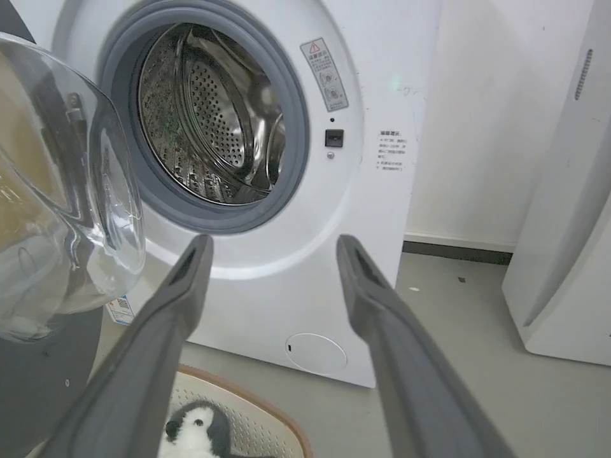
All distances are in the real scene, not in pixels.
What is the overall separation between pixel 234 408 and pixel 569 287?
1.966ft

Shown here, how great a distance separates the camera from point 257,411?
0.433 metres

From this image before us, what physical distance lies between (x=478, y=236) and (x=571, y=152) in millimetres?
386

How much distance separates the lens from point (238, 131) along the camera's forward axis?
81.4cm

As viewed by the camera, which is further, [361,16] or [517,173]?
[517,173]

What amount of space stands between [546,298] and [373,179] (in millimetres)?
498

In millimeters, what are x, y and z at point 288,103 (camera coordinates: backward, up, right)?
(-382, 154, -21)

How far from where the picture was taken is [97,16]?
0.384 meters

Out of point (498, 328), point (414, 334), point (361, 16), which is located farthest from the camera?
point (498, 328)

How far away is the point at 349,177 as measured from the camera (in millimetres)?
413

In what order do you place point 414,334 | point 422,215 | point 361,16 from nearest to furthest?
point 414,334
point 361,16
point 422,215

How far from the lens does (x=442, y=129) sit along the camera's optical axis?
0.808 m

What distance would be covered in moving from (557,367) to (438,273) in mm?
331

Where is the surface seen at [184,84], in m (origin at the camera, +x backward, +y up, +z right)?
(-0.791, 0.383, -0.318)

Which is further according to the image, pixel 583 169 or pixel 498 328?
pixel 498 328

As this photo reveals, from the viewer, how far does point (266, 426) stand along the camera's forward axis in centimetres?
43.1

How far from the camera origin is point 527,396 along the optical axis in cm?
61.0

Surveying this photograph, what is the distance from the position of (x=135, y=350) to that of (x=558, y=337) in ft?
2.630

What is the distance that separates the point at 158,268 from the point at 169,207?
127 millimetres

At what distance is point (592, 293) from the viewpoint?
1.872ft

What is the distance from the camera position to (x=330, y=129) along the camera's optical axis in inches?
15.30

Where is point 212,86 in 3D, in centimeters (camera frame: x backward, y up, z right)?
(-77.5, 36.8, -23.8)

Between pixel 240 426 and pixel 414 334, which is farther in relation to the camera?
pixel 240 426
